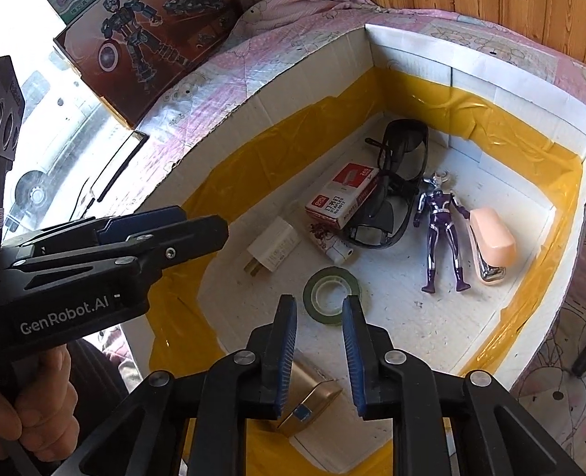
From where this photo was taken, how far away is point (263, 89), in meters? Round it.
about 0.19 meters
Which one is closer to the lens, the white box at (493, 70) or point (256, 124), in this image?
the white box at (493, 70)
what is distance of point (420, 444) to the camera
Report lengths in meters. Round it.
about 0.04 meters
Where along the depth axis is point (545, 182), counting from the camera, in meters? Round it.
about 0.16 meters
Say the depth of point (258, 137). Report lengths in meters. Round it.
about 0.22 meters
How far off is point (382, 14) from whoever took this picture, in meters? Round it.
about 0.43 meters
Quick sanity check: point (214, 146) more than 0.08 meters out from the camera? (yes/no)
yes
